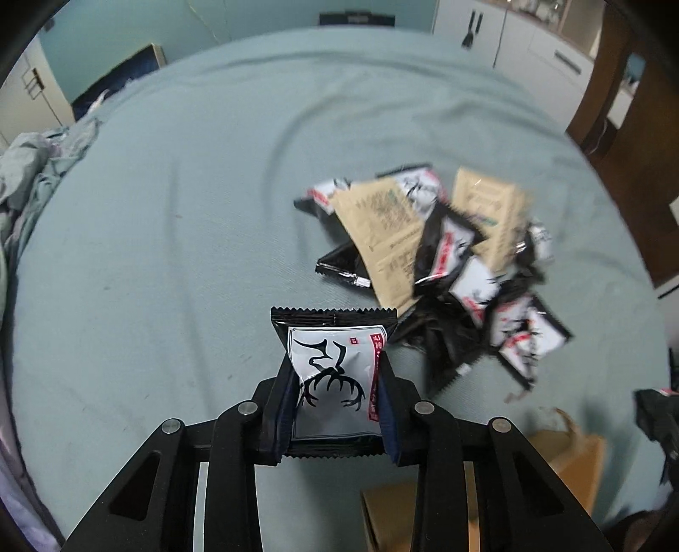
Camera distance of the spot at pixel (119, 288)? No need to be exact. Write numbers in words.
Seven inches.
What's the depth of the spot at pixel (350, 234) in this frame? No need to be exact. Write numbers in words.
Six inches.
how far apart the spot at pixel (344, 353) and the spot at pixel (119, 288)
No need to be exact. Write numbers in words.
Nine inches.
